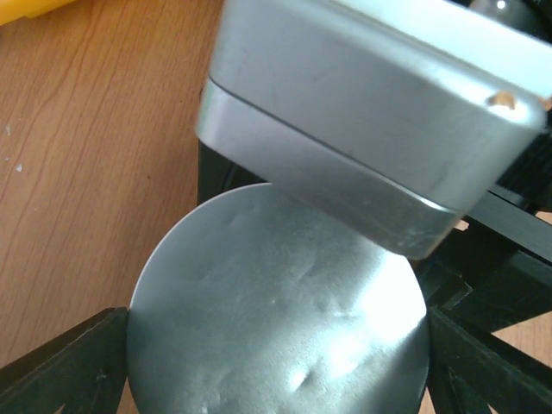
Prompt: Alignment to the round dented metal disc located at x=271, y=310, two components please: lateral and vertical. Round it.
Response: left by 0 cm, up by 1 cm

